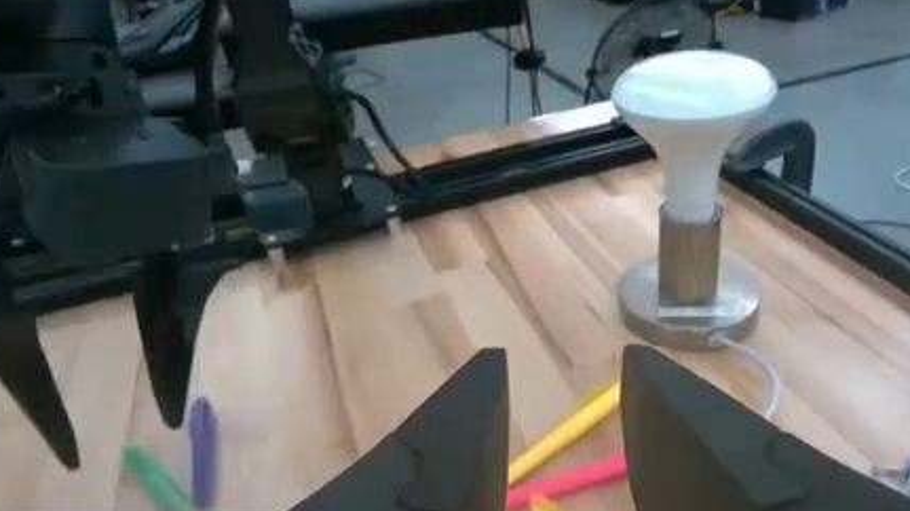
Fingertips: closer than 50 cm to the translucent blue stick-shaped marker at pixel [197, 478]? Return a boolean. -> true
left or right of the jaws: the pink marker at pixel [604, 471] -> Confirmed: right.
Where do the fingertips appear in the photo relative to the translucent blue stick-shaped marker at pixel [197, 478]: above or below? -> In the photo, the fingertips are above the translucent blue stick-shaped marker at pixel [197, 478].
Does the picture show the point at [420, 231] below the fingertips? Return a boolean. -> False.
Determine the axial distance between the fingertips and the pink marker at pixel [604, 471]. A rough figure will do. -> About 21 cm along the axis.
